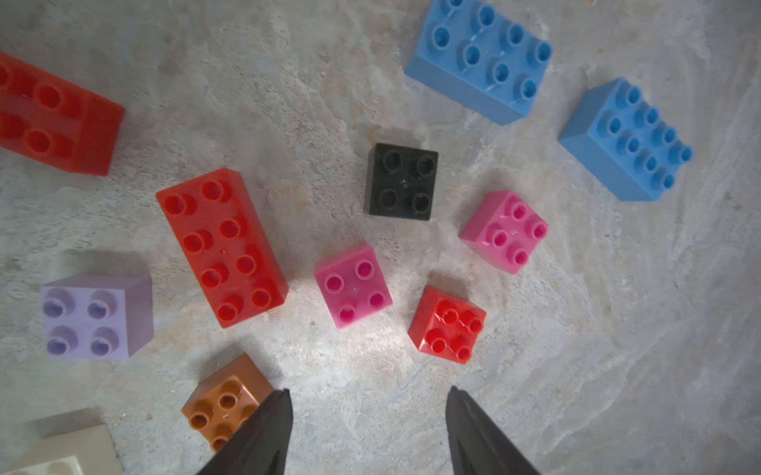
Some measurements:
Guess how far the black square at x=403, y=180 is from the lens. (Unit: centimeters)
It's 13.0 cm away.
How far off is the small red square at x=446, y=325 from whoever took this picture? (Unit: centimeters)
Roughly 14.4 cm.
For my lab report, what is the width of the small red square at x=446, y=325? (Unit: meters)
That'd be about 0.036 m.
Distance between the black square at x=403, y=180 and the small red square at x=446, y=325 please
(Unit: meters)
Best guess: 0.076 m.
